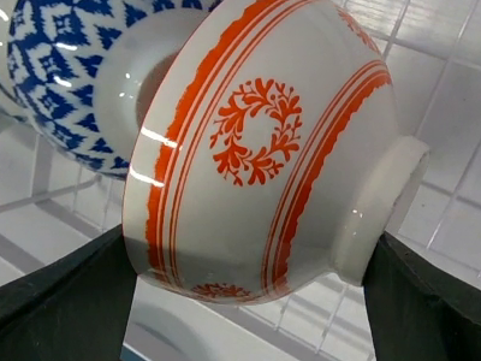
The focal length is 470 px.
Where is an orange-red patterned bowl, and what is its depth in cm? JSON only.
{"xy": [256, 145], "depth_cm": 11.5}
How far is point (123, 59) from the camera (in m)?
0.17
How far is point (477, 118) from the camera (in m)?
0.24
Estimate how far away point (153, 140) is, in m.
0.11
